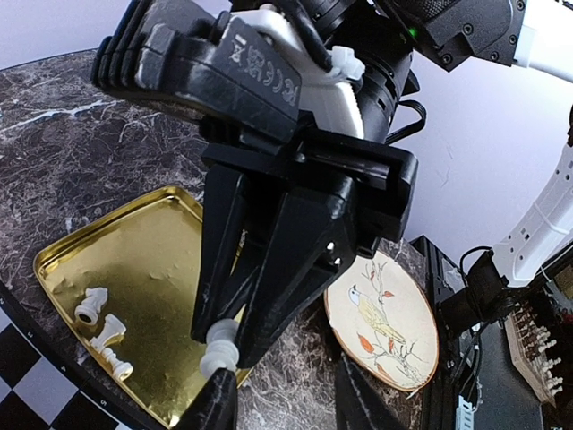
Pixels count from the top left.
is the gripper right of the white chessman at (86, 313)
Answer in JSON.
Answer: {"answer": true}
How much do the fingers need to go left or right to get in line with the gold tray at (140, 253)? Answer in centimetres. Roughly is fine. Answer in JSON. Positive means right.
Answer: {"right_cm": -12}
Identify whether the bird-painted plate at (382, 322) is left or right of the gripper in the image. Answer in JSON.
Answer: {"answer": "right"}
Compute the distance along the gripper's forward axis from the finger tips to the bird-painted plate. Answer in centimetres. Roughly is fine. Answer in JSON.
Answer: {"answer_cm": 20}
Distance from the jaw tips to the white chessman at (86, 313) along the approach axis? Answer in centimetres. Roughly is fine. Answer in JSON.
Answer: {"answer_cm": 7}
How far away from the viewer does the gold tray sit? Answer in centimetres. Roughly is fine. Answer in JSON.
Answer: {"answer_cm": 25}
